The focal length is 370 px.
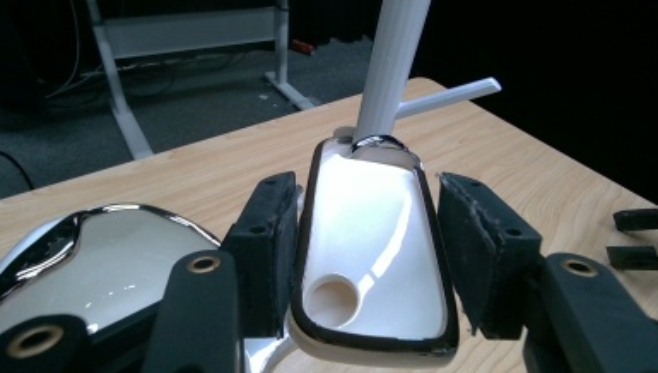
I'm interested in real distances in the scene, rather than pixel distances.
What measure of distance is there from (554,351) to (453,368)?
0.258m

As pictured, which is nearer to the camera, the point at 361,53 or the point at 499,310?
the point at 499,310

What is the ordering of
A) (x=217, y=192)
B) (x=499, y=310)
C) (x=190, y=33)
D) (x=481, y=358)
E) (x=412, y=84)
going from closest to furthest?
(x=499, y=310), (x=481, y=358), (x=217, y=192), (x=412, y=84), (x=190, y=33)

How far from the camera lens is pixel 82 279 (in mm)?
238

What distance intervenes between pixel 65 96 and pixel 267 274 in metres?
2.020

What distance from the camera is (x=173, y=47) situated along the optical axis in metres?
1.531

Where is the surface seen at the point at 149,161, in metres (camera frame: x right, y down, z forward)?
(-0.204, -0.028, 0.422)

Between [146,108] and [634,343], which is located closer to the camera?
[634,343]

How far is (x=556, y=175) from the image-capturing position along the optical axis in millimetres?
493

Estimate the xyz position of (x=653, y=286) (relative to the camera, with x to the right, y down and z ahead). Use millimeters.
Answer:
(326, 100, 368)

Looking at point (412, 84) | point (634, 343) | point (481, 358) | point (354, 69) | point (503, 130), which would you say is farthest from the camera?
point (354, 69)

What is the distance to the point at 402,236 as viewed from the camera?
9.5 cm

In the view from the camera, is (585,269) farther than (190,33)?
No

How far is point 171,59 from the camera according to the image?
1.968 m

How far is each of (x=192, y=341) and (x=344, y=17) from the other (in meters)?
2.663

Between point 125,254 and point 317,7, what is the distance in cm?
235.7

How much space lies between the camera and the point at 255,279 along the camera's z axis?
0.074 metres

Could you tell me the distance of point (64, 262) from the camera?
0.583 ft

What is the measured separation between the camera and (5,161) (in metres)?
1.336

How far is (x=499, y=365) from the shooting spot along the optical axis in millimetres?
293

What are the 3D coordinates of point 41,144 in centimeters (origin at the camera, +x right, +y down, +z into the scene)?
(-109.5, -16.0, 141.1)

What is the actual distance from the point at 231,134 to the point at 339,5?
220.1 centimetres

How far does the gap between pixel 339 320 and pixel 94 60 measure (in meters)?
2.028
